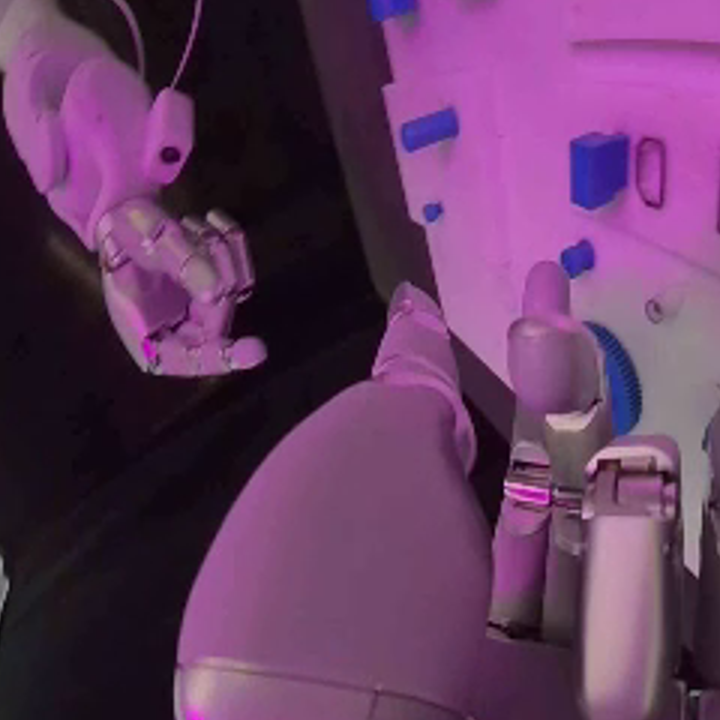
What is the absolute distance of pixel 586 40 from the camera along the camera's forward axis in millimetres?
135

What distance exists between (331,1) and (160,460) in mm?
1017

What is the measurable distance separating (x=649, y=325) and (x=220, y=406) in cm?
112.7

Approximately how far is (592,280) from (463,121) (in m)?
0.115

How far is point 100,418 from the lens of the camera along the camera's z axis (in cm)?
115.9

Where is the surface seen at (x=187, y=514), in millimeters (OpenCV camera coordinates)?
(-421, 280, 926)

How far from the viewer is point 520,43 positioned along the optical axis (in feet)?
0.586

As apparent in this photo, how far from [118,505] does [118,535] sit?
0.098 m

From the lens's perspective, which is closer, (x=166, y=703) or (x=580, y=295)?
(x=580, y=295)

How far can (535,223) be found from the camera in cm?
22.4

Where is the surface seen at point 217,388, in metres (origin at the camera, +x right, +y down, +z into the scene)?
(-0.427, 0.061, 1.212)

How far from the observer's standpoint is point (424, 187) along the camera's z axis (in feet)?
1.060

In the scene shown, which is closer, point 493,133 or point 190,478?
point 493,133

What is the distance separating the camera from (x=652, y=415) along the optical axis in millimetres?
177

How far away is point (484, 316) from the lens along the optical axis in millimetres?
329

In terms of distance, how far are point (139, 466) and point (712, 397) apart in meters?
1.304

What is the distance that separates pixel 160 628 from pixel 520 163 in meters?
0.908

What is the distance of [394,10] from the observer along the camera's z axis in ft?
0.815

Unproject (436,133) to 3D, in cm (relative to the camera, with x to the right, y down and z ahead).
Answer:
(4.3, -11.5, 24.3)

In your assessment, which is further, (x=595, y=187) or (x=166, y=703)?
(x=166, y=703)

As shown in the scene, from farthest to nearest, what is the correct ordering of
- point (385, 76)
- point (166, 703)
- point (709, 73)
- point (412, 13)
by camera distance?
point (166, 703) > point (385, 76) > point (412, 13) > point (709, 73)

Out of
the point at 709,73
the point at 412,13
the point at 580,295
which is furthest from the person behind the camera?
the point at 412,13

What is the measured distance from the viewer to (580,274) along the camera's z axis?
200 mm
